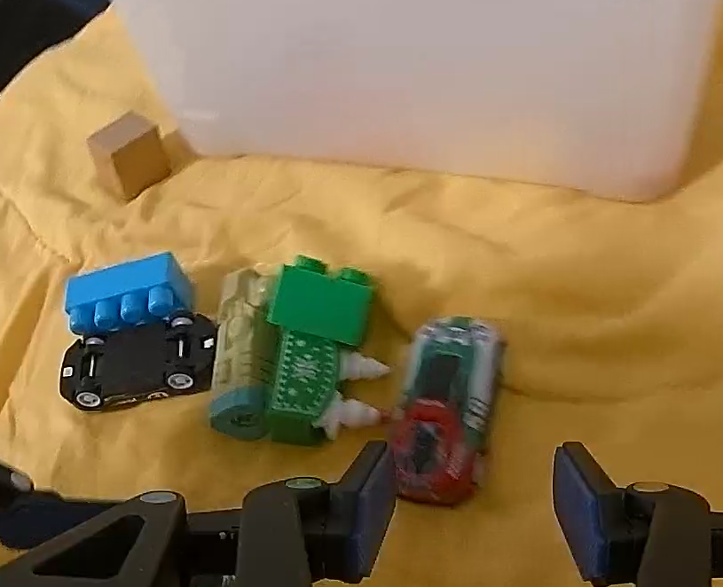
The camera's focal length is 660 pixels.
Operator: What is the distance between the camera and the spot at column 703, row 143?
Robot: Approximately 254 mm
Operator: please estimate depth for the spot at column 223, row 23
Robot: Approximately 237 mm
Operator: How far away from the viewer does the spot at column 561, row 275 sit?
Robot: Approximately 226 mm
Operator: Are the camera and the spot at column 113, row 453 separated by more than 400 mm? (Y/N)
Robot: N
